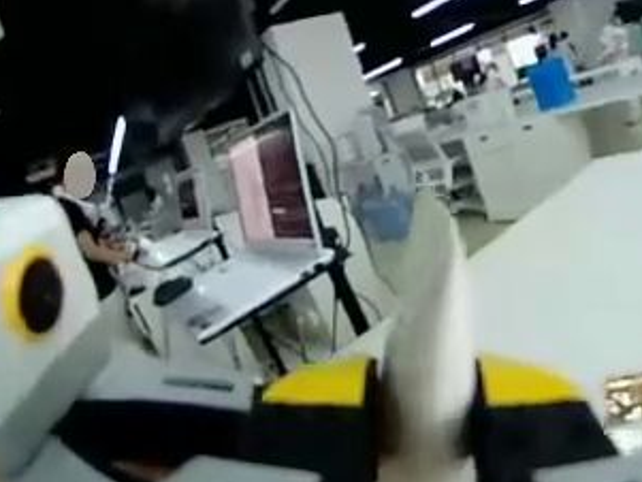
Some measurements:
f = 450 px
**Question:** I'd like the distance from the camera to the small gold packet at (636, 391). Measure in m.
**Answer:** 0.32 m.

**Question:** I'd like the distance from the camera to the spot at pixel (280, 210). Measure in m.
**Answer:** 0.80 m.

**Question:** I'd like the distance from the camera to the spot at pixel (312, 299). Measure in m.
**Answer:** 2.45 m.

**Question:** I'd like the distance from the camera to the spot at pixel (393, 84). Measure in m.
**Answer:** 5.37 m.

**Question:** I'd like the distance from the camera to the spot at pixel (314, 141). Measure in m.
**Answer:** 4.64 m.

